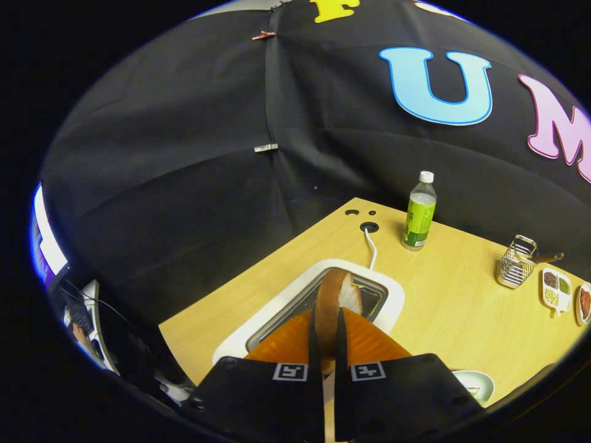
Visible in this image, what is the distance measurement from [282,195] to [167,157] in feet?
1.760

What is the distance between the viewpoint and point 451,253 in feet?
1.264

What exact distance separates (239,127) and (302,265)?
2.015 feet

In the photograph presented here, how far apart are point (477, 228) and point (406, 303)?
41.8 centimetres

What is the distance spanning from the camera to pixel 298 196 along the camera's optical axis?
94.0 centimetres

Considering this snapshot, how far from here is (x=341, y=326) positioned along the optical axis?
0.340ft

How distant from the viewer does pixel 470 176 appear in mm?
399

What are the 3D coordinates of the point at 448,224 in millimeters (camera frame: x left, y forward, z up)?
(-492, 520, -5)

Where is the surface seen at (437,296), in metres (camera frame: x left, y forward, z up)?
(-0.267, 0.292, -0.166)

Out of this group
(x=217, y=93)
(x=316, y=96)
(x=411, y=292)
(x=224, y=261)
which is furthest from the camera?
(x=224, y=261)

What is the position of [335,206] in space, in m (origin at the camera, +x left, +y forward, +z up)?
(-0.177, 0.878, 0.077)

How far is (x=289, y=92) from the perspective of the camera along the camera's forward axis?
2.184 feet

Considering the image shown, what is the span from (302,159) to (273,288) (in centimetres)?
63.0

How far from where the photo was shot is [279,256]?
1.608 feet

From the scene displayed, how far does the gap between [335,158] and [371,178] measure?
175 millimetres

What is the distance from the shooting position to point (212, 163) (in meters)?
0.658

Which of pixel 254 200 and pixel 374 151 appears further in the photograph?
pixel 254 200

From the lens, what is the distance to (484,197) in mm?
387

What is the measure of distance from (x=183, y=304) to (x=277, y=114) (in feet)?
3.240

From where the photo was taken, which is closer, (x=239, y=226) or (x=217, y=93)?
(x=217, y=93)

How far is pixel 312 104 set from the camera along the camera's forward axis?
2.191ft

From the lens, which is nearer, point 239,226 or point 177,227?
point 177,227

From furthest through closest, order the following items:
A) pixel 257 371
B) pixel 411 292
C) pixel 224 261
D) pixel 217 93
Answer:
1. pixel 224 261
2. pixel 217 93
3. pixel 411 292
4. pixel 257 371
